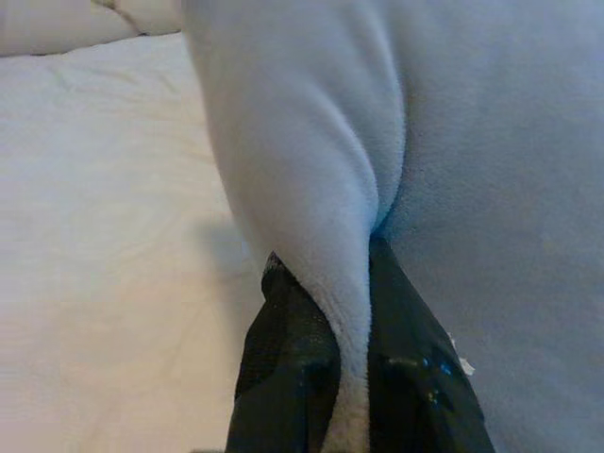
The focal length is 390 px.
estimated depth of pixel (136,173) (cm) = 49.8
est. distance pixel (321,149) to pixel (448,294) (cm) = 4.9
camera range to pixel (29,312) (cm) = 33.6
